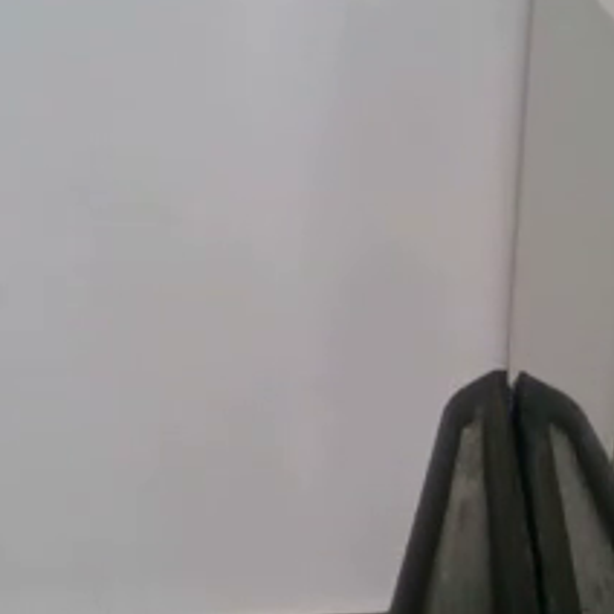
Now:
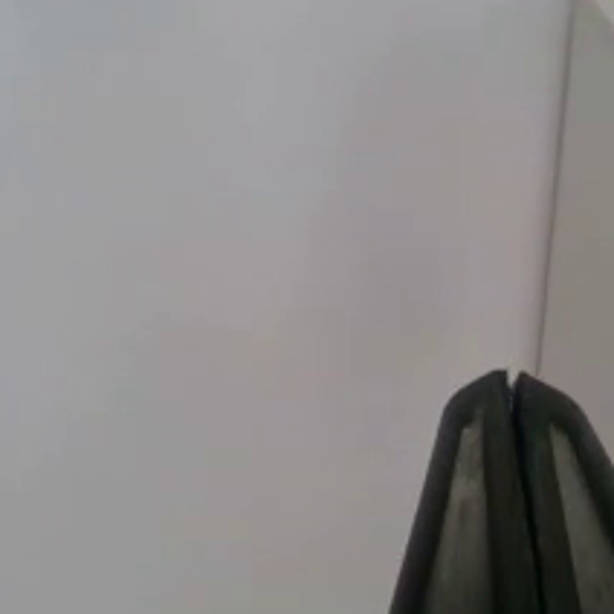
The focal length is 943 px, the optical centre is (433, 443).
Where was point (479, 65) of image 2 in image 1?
[455, 8]
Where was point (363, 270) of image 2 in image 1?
[356, 195]
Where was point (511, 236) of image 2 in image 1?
[486, 164]
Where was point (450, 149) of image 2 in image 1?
[431, 84]
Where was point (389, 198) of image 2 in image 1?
[378, 129]
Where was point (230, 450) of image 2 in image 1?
[237, 364]
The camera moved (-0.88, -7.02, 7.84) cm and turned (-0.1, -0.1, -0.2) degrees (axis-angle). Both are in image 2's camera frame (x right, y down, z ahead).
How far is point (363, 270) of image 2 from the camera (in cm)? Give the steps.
Match in image 1: (356, 195)
Lens distortion: small
Without the rotation = (356, 195) rotated by (0.1, 0.1, 0.2) degrees = (358, 193)
Shift in y = 193 - 270 = -77 px
Pixels from centre = 193 - 443 = -250 px
Depth = (focal length * move down - pixels from centre * move ahead) / shift = (943 * (-7.02) - (-250) * 7.84) / (-77) = (-6619.86 - (-1960)) / (-77) = -4659.86 / (-77) = 60.5 cm
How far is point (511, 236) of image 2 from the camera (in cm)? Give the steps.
Match in image 1: (486, 164)
Lens distortion: small
Without the rotation = (486, 164) rotated by (0.1, 0.1, 0.2) degrees = (489, 162)
Shift in y = 162 - 236 = -74 px
Pixels from centre = 162 - 443 = -281 px
Depth = (focal length * move down - pixels from centre * move ahead) / shift = (943 * (-7.02) - (-281) * 7.84) / (-74) = (-6619.86 - (-2203.04)) / (-74) = -4416.82 / (-74) = 59.7 cm
